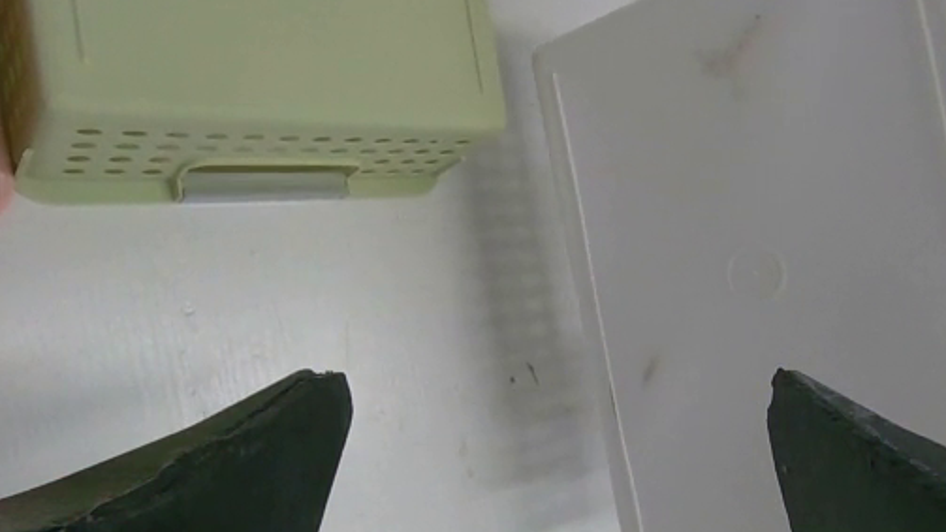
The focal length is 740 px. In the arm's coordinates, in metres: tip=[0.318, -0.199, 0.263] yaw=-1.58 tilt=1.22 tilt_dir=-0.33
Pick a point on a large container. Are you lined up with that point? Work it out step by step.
Large container: pixel (241, 15)
Spot straight below the gripper: (201, 418)
Offset right in the image ≈ -0.025 m (measured in the arm's xy plane; from this camera angle, the point appears right of the landing spot)
Offset up in the image ≈ 0.150 m
Image right, in the arm's axes = (cos(yaw), sin(yaw)) = (cos(-1.58), sin(-1.58)) = (-0.009, -1.000)
Image up, in the arm's axes = (-sin(yaw), cos(yaw)) = (1.000, -0.009)
Move = offset right × image right + offset up × image up = -0.025 × (-0.009, -1.000) + 0.150 × (1.000, -0.009) = (0.150, 0.024) m
Goal = tip + move = (0.318, -0.199) + (0.150, 0.024) = (0.468, -0.175) m
Distance to move = √(0.150² + 0.024²) = 0.152 m
Lined up (within 0.02 m)? 0.152 ≥ 0.02, so no
